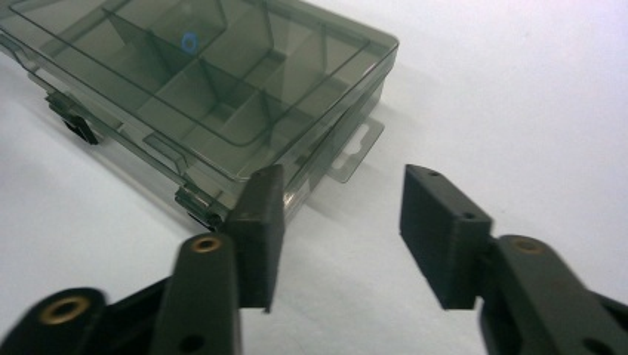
Which one is less deep in the scene, pixel (271, 231) or pixel (599, 64)? Answer: pixel (271, 231)
Which is at a greater distance from the camera, pixel (144, 264) or pixel (156, 172)? Answer: pixel (156, 172)
If I'm looking through this camera, how far away is pixel (141, 184)? Answer: 20.5 centimeters
How far is pixel (338, 187) from where the picture was taken? Answer: 19.7 centimeters
Not the pixel distance, the real one: how far is pixel (156, 172) from pixel (144, 264)? Answer: 5.9 centimeters
How much distance lies between pixel (600, 159) and pixel (141, 184), point to point? Answer: 28.8 centimeters
Need depth of pixel (600, 159) from the camera. Answer: 19.8 centimeters
